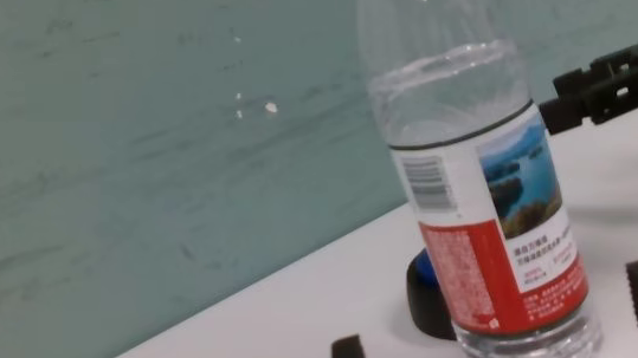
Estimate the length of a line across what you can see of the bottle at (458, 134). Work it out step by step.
Real size ≈ 6.1 cm
Edges: (393, 159), (535, 107)
Apparent size = √((535 - 393)² + (159 - 107)²) = 151 px
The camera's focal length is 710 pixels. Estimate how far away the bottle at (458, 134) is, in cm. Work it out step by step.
Depth = focal length × real size / apparent size = 710 × 6.1 / 151 = 28.7 cm
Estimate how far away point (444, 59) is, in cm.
27.5
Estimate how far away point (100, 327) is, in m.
0.53
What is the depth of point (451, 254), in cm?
30.1
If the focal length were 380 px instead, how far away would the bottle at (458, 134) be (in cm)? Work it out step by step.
Depth = focal length × real size / apparent size = 380 × 6.1 / 151 = 15.4 cm
